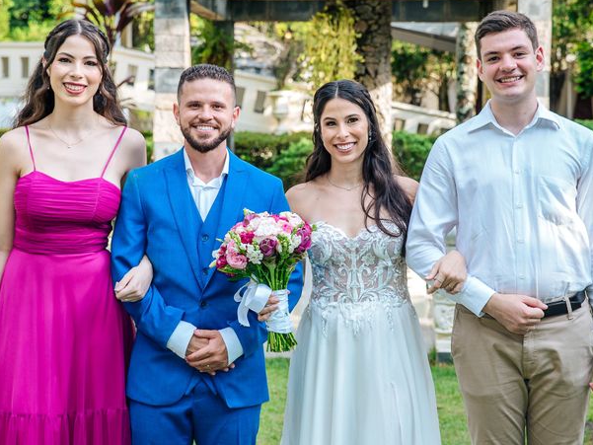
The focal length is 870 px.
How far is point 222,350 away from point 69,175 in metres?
0.96

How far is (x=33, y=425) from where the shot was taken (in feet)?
11.3

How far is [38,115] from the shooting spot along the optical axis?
12.3 ft

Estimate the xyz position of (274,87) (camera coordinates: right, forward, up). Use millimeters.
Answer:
(-565, 22713, 3517)

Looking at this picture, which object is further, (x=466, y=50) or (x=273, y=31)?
(x=273, y=31)

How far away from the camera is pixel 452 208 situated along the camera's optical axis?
3510 mm

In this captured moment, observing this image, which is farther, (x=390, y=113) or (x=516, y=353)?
(x=390, y=113)

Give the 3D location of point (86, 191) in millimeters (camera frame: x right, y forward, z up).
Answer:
(-841, 3491, 122)

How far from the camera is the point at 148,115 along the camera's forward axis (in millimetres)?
21775

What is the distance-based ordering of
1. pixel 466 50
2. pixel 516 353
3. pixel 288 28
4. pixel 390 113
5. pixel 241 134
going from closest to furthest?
1. pixel 516 353
2. pixel 390 113
3. pixel 466 50
4. pixel 241 134
5. pixel 288 28

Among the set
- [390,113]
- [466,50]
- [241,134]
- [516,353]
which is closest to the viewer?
[516,353]

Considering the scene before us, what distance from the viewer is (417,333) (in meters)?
3.79

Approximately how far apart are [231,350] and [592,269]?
4.73ft

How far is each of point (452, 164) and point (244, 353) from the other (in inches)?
43.8

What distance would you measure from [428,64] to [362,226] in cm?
2408

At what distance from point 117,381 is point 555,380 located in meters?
1.72

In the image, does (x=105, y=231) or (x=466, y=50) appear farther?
(x=466, y=50)

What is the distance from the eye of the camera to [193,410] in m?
3.40

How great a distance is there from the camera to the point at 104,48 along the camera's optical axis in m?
3.71

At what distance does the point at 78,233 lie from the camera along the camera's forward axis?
353 centimetres

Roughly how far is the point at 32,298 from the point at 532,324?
1967 mm

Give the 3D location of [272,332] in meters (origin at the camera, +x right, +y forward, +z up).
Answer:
(-0.09, 3.43, -0.43)

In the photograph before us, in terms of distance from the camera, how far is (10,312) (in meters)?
3.55
